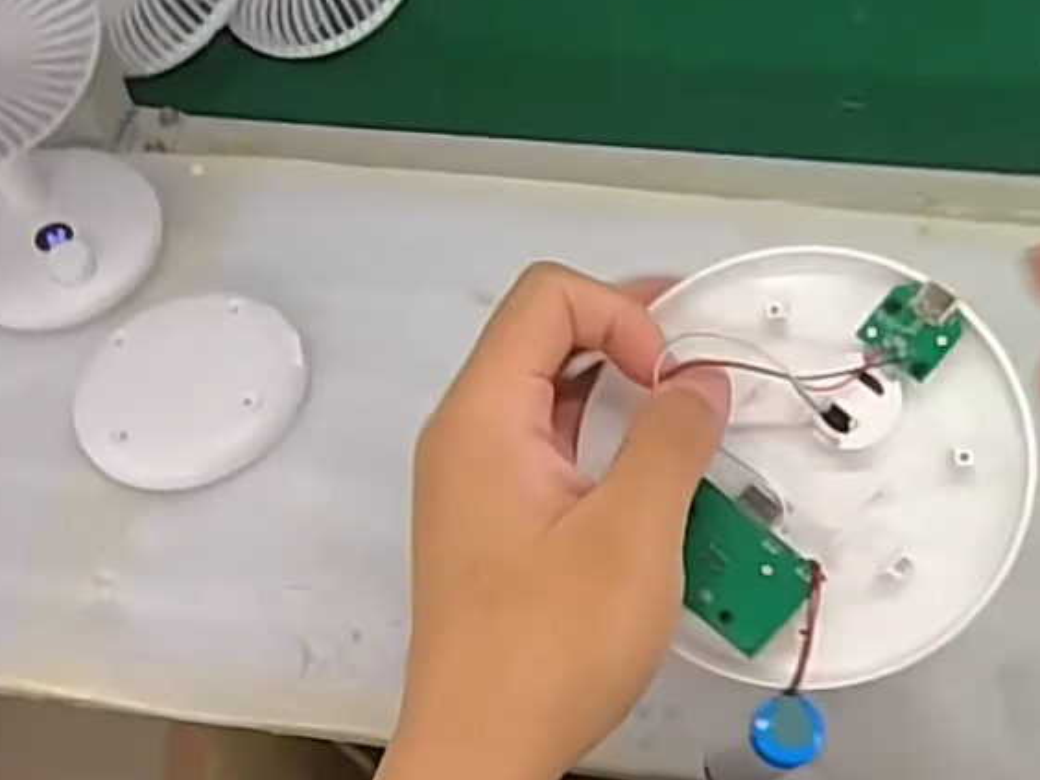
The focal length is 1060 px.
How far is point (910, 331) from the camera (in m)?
0.252
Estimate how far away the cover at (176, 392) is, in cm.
48.7
